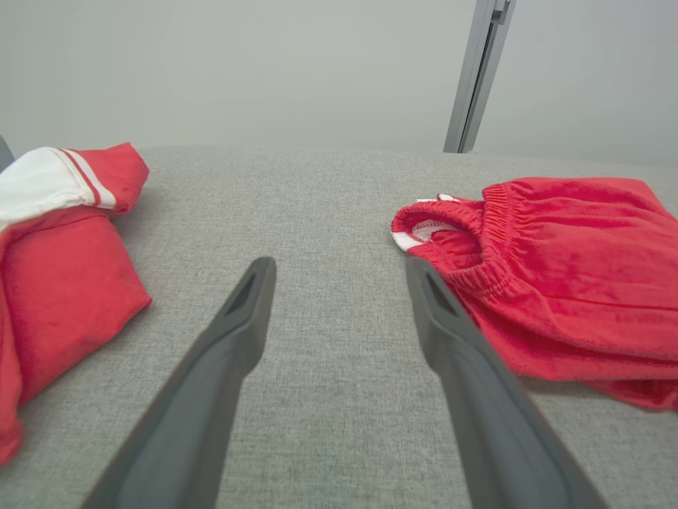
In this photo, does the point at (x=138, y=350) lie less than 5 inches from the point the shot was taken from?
nope

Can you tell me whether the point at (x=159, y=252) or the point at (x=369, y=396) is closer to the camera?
the point at (x=369, y=396)

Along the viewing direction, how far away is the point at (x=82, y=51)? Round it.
Maybe 24 inches.

